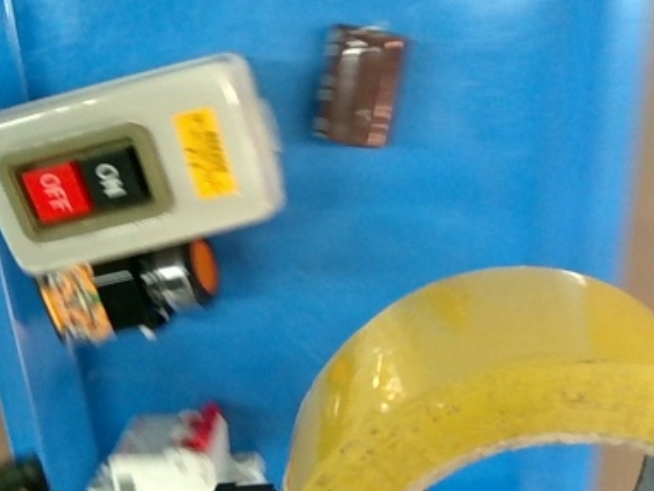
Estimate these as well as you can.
Question: If you swept your eyes up from the bottom edge of the picture, which of the small brown block near (357, 85) or the tape would you come to first?
Answer: the tape

Question: With depth measured from the camera, does `depth(the small brown block near (357, 85)) > depth(the tape)` hold?
Answer: yes

Question: If a robot asked for the leftmost of the small brown block near (357, 85) and the tape picked the small brown block near (357, 85), did it make a mistake?
Answer: no

Question: Turn this photo 90° to the right: does the small brown block near (357, 85) end up below or above the tape?
Answer: above

Question: Assuming identical actual sizes, which would cover fewer pixels: the tape or the small brown block near (357, 85)?
Answer: the small brown block

